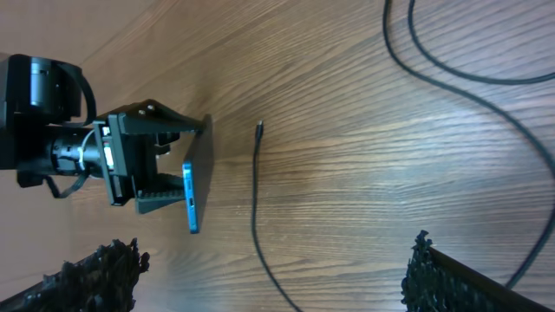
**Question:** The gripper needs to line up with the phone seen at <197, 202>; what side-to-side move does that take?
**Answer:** 7.4 centimetres to the left

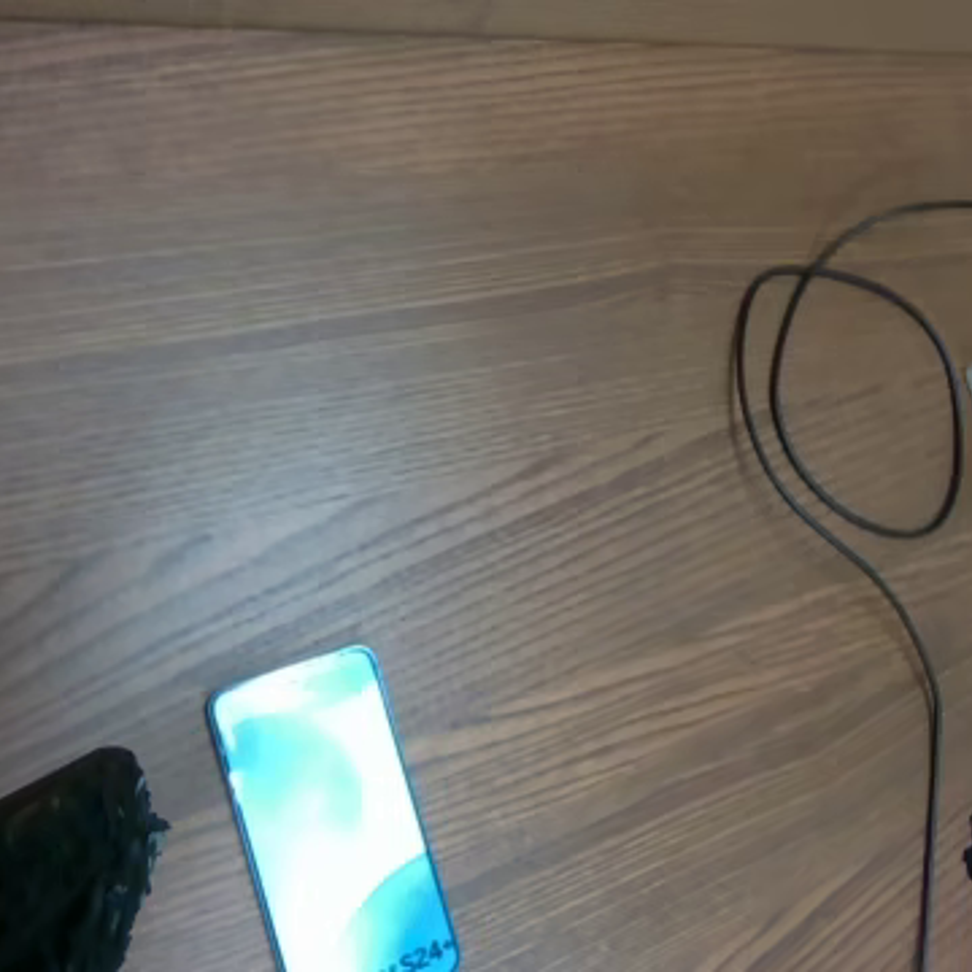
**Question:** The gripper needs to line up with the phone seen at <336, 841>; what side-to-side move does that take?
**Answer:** 11.0 centimetres to the left

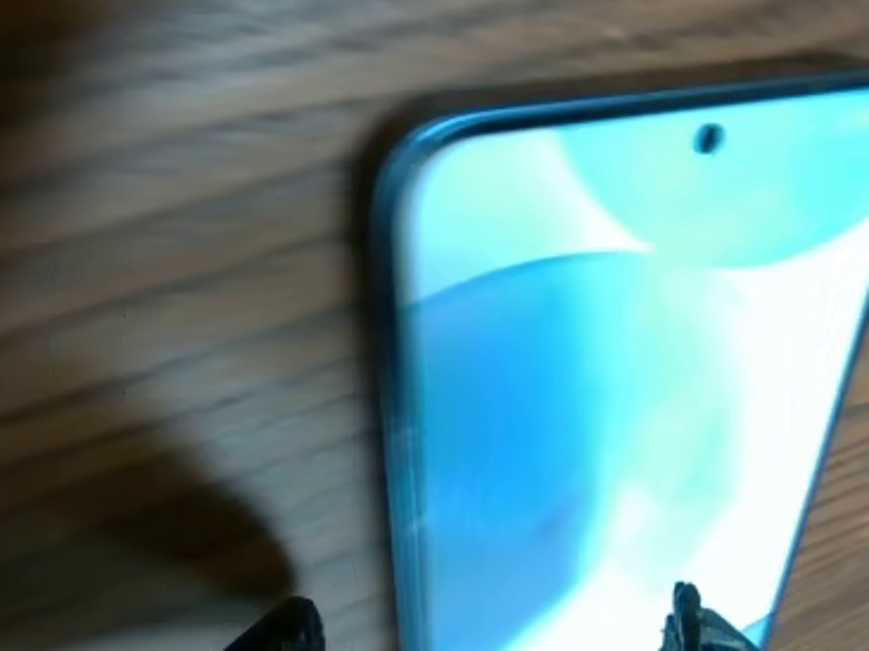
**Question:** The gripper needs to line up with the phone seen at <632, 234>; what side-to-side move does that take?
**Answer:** 1.5 centimetres to the right

